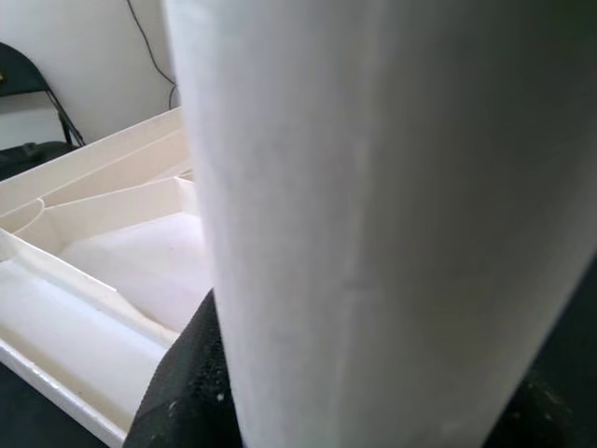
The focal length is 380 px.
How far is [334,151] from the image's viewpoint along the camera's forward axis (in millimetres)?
48

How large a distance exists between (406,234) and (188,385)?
0.143ft

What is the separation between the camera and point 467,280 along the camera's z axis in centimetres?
5.3

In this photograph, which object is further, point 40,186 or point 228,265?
point 40,186

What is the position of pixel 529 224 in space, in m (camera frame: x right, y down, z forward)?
(0.030, 0.000, 0.049)

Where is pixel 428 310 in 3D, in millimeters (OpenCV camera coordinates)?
(18, 13, 54)

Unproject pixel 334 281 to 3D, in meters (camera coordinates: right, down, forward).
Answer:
(0.005, 0.008, 0.052)

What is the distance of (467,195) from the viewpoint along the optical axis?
0.160 ft

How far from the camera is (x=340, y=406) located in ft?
0.204

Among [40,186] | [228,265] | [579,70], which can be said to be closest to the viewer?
[579,70]

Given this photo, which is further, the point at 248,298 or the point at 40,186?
the point at 40,186

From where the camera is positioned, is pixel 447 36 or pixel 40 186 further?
pixel 40 186

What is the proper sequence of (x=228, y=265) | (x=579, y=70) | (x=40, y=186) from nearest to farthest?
(x=579, y=70)
(x=228, y=265)
(x=40, y=186)

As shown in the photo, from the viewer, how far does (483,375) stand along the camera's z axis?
0.061m

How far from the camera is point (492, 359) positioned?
0.060 meters

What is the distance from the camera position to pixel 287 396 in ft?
0.208

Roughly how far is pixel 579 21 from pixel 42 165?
11.74 inches

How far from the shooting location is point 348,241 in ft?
0.168

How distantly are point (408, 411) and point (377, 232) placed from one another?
3.2 cm

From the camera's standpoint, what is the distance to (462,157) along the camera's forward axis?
0.158 feet

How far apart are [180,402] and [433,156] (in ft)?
0.176

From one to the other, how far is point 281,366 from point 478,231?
0.036 meters
